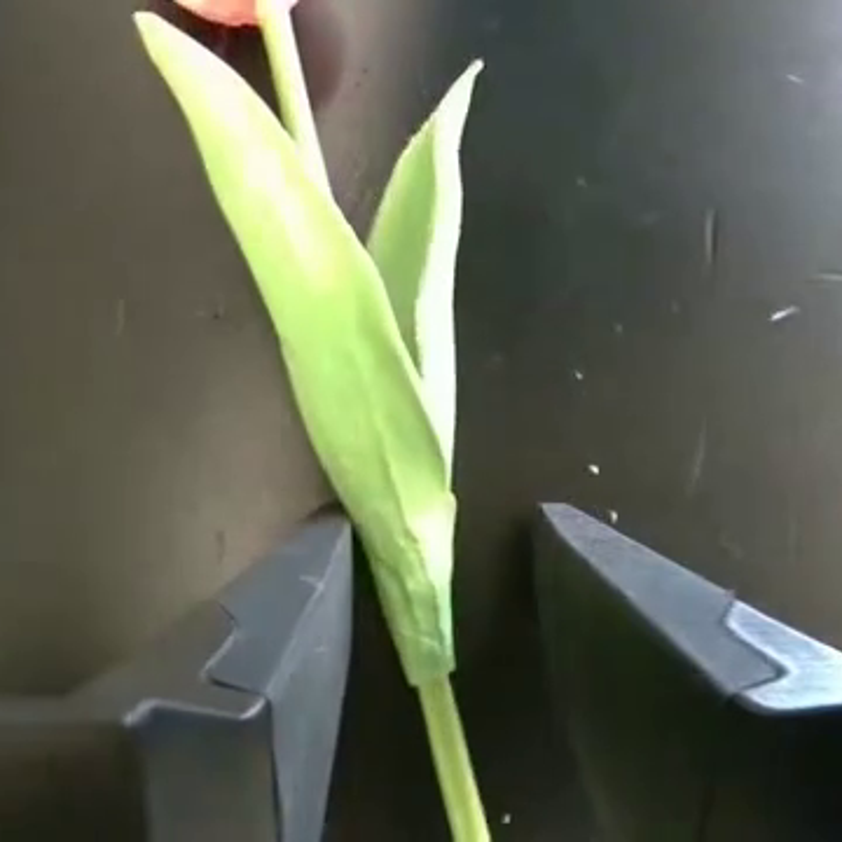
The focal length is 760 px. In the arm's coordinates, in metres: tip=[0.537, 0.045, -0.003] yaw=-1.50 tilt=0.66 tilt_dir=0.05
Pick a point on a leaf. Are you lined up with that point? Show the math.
Leaf: at (391, 527)
Going straight down, the gripper lands at: (461, 541)
Offset right in the image ≈ -0.010 m
Offset up in the image ≈ 0.001 m
Image right, in the arm's axes = (cos(yaw), sin(yaw)) = (cos(-1.50), sin(-1.50)) = (0.071, -0.997)
Image up, in the arm's axes = (-sin(yaw), cos(yaw)) = (0.997, 0.071)
Move = offset right × image right + offset up × image up = -0.010 × (0.071, -0.997) + 0.001 × (0.997, 0.071) = (0.000, 0.010) m
Target = tip + move = (0.537, 0.045) + (0.000, 0.010) = (0.537, 0.055) m
Length of the move = √(0.000² + 0.010²) = 0.010 m
Lined up (within 0.02 m)? 0.010 < 0.02, so yes
